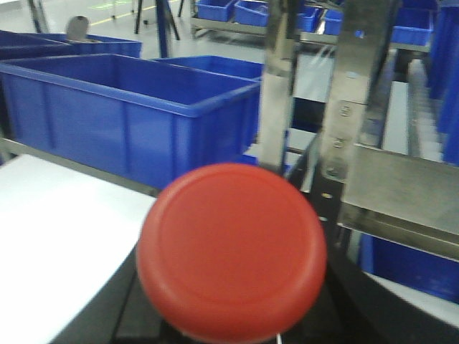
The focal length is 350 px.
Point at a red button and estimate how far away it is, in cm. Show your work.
Pixel: (232, 258)
Edges: (137, 253), (325, 253)
Apparent span = 325 - 137 = 188 px
Real span ~ 4.1 cm
Distance = focal length * real span / apparent span = 350 * 4.1 / 188 = 7.6 cm
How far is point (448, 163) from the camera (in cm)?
36.2
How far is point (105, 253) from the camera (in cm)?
46.8
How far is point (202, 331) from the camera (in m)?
0.067
